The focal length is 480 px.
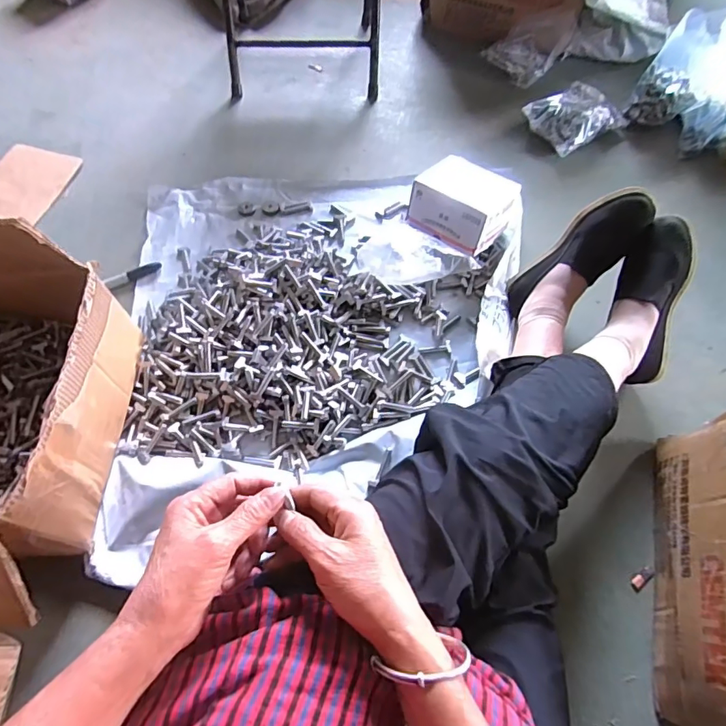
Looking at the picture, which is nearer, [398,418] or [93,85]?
[398,418]

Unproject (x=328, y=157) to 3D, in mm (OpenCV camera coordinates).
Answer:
(-71, -421, 990)

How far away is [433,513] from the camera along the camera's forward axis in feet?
1.258

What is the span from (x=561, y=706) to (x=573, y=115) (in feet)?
3.359

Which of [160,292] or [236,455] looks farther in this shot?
[160,292]

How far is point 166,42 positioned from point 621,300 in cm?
117.8

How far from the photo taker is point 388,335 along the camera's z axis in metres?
0.791

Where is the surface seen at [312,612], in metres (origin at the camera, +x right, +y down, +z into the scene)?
(-0.035, 0.173, 0.335)

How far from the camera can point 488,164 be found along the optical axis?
1008 mm

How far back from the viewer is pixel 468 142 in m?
1.050

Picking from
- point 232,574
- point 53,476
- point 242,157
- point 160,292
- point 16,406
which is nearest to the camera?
point 232,574

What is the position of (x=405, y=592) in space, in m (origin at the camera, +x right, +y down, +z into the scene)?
(0.028, 0.152, 0.321)

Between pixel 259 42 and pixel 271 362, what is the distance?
0.895 meters

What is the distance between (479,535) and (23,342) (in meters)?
0.659

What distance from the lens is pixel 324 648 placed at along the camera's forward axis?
1.030 feet

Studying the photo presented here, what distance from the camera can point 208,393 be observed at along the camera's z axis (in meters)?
0.719

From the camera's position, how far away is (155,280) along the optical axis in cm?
84.2

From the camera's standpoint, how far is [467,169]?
0.859 metres

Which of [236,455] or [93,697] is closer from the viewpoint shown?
[93,697]

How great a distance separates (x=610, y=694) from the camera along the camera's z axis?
57.6 cm

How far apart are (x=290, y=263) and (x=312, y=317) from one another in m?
0.104

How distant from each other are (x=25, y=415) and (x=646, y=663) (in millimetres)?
835

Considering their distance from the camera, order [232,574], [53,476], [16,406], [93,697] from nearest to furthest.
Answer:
[93,697]
[232,574]
[53,476]
[16,406]
